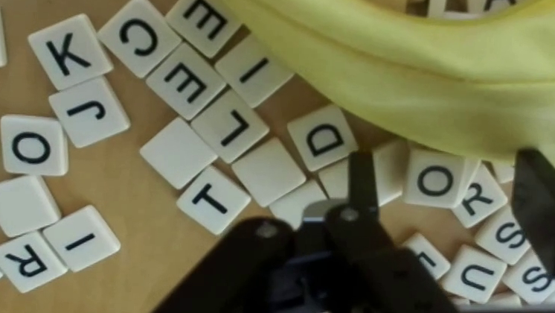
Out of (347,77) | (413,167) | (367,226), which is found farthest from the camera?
(413,167)

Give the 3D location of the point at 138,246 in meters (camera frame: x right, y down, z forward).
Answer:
(-0.048, 0.031, 0.205)

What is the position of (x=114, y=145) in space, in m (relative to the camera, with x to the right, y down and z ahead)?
(-0.053, -0.004, 0.191)

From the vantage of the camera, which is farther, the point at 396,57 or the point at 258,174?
the point at 258,174

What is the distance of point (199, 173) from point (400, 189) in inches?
2.73

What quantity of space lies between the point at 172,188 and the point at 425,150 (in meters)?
0.088

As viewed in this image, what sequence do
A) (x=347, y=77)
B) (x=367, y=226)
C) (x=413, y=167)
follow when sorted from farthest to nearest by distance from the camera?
(x=413, y=167), (x=347, y=77), (x=367, y=226)

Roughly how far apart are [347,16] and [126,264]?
129mm

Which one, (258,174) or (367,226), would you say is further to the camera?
(258,174)

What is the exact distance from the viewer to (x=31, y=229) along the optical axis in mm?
202

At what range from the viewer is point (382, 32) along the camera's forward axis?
12.7 centimetres

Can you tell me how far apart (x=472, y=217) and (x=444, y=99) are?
7.1 centimetres

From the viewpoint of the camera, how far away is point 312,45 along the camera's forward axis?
5.29 inches

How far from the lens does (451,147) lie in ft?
0.539

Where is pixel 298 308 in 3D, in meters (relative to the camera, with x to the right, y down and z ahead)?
(0.005, 0.033, 0.122)

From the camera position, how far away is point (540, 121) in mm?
140

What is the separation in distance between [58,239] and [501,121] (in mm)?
152

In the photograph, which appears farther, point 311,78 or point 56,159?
point 56,159

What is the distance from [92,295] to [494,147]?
0.152 m

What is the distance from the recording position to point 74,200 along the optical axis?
200 mm

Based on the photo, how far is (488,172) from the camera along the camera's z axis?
0.613ft

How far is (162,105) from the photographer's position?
7.27 inches

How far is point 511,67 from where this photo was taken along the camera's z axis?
0.419 ft
